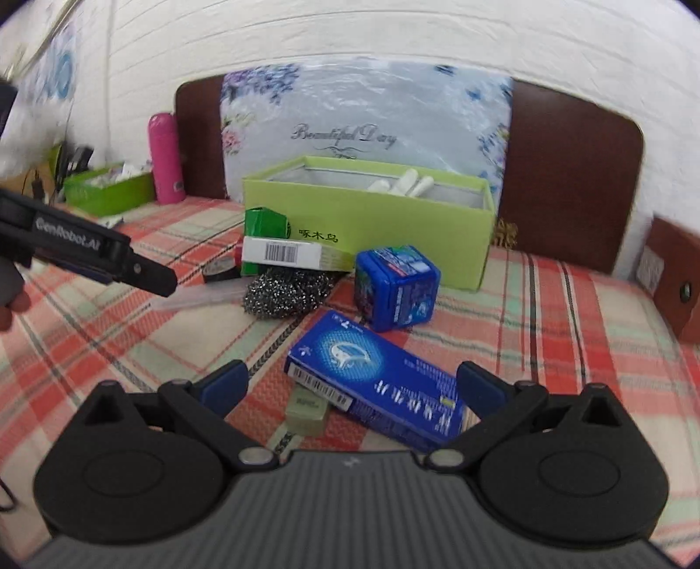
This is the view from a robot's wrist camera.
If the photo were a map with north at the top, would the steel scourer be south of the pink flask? Yes.
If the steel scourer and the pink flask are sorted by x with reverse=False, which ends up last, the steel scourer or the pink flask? The steel scourer.
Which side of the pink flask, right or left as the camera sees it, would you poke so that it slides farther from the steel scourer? Right.
